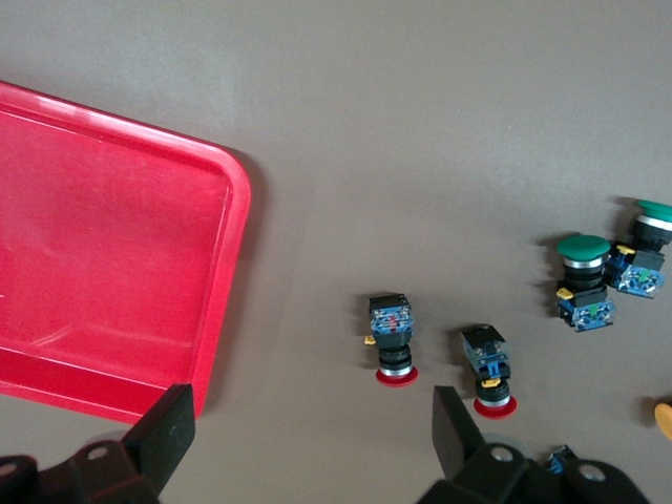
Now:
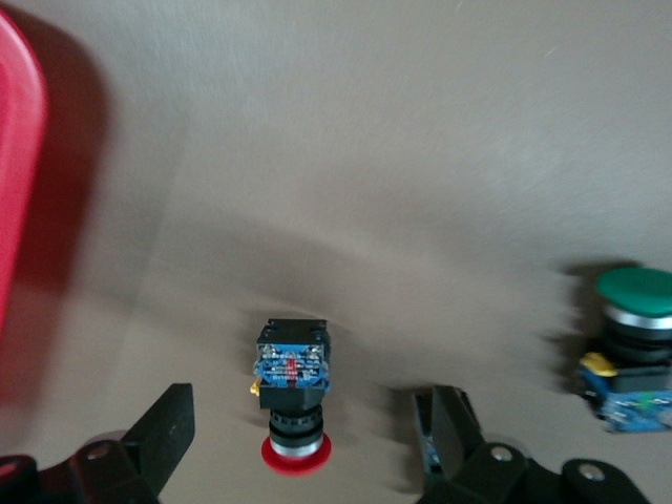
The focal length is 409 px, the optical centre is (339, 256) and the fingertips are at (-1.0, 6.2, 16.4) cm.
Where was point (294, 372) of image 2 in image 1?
[394, 323]
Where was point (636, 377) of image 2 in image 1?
[586, 296]
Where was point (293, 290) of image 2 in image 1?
[381, 277]
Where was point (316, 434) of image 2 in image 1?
[408, 361]
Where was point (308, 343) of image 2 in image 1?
[400, 305]
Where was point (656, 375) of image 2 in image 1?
[597, 293]
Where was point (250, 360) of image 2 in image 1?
[361, 326]
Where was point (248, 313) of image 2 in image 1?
[356, 297]
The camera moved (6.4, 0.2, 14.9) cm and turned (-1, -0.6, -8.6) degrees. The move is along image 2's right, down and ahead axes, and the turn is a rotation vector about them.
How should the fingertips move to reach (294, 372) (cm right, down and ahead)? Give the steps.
In image 1: (394, 323)
Lens distortion: small
With the camera's turn undone = (394, 323) rotated by (1, 0.6, 8.6) degrees = (388, 324)
Shift in x = 388 - 294 = 94 px
Pixels from centre = 388 - 339 = 49 px
Depth = (focal length * move right - pixels from centre * move ahead) / shift = (409 * 6.4 - 49 * 14.9) / 94 = (2617.6 - 730.1) / 94 = 1887.5 / 94 = 20.1 cm
Right of the camera = (x - centre x) * depth / focal length = (294 - 339) * 20.1 / 409 = -2.2 cm
Down from the camera = (y - centre y) * depth / focal length = (372 - 256) * 20.1 / 409 = 5.7 cm
Offset = (right, down, depth) - fingertips = (-2.2, 5.7, 20.1) - (-1.0, 6.2, 16.4) = (-1.2, -0.5, 3.7) cm
Between the fingers? no
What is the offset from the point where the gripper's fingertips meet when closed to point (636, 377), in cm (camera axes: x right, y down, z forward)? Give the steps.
In image 1: (586, 296)
Lens distortion: small
With the camera's turn undone = (586, 296) rotated by (1, 0.6, 8.6) degrees = (583, 326)
Shift in x = 583 - 636 = -53 px
Pixels from centre = 583 - 339 = 244 px
Depth = (focal length * move right - pixels from centre * move ahead) / shift = (409 * 6.4 - 244 * 14.9) / (-53) = (2617.6 - 3635.6) / (-53) = -1018 / (-53) = 19.2 cm
Right of the camera: about 14.2 cm
Down from the camera: about 5.8 cm
Offset = (right, down, depth) - fingertips = (14.2, 5.8, 19.2) - (-1.0, 6.2, 16.4) = (15.2, -0.4, 2.8) cm
Between the fingers? no
